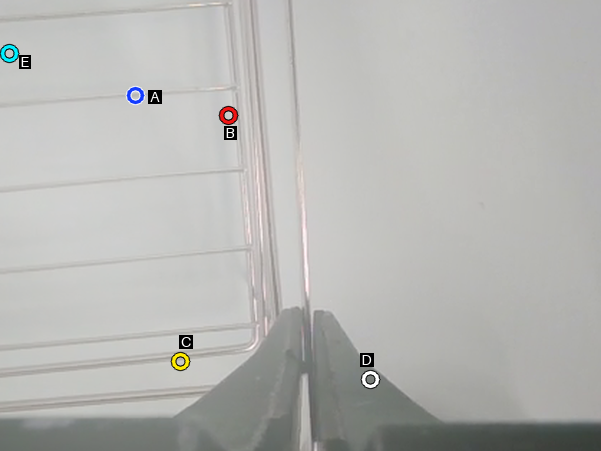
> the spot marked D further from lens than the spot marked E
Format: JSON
{"result": false}
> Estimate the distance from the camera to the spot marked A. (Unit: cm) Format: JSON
{"result_cm": 23.2}
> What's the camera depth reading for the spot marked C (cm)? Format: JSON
{"result_cm": 24.7}
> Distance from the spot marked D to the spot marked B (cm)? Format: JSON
{"result_cm": 16.1}
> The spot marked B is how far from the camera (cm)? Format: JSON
{"result_cm": 23.5}
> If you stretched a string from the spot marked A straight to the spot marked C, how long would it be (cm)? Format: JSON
{"result_cm": 11.4}
